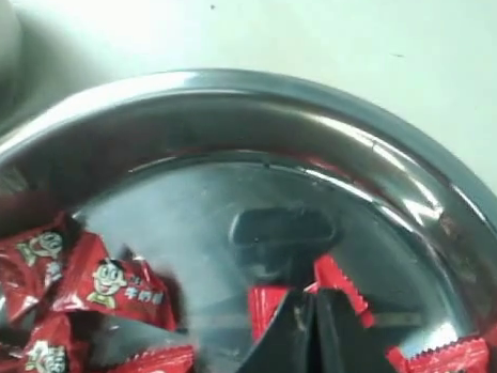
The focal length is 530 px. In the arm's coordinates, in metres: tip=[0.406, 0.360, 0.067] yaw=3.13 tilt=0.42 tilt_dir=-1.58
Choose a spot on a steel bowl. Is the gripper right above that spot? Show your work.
Steel bowl: at (157, 157)
Going straight down, the gripper lands at: (313, 284)
Error right in the picture ≈ -0.059 m
Error up in the picture ≈ 0.046 m
Picture right, in the arm's axes = (cos(yaw), sin(yaw)) = (cos(3.13), sin(3.13)) = (-1.000, 0.012)
Picture up, in the arm's axes = (-sin(yaw), cos(yaw)) = (-0.012, -1.000)
Move = error right × picture right + error up × picture up = -0.059 × (-1.000, 0.012) + 0.046 × (-0.012, -1.000) = (0.058, -0.047) m
Target = tip + move = (0.406, 0.360) + (0.058, -0.047) = (0.464, 0.313) m
Distance to move = √(0.058² + (-0.047)²) = 0.075 m
Lined up (within 0.02 m)? 0.075 ≥ 0.02, so no
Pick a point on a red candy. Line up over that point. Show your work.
Red candy: at (101, 283)
Going straight down, the gripper lands at: (313, 284)
Error right in the picture ≈ -0.071 m
Error up in the picture ≈ 0.001 m
Picture right, in the arm's axes = (cos(yaw), sin(yaw)) = (cos(3.13), sin(3.13)) = (-1.000, 0.012)
Picture up, in the arm's axes = (-sin(yaw), cos(yaw)) = (-0.012, -1.000)
Move = error right × picture right + error up × picture up = -0.071 × (-1.000, 0.012) + 0.001 × (-0.012, -1.000) = (0.071, -0.002) m
Target = tip + move = (0.406, 0.360) + (0.071, -0.002) = (0.477, 0.358) m
Distance to move = √(0.071² + (-0.002)²) = 0.071 m
Lined up to begin with (within 0.02 m)? 0.071 ≥ 0.02, so no
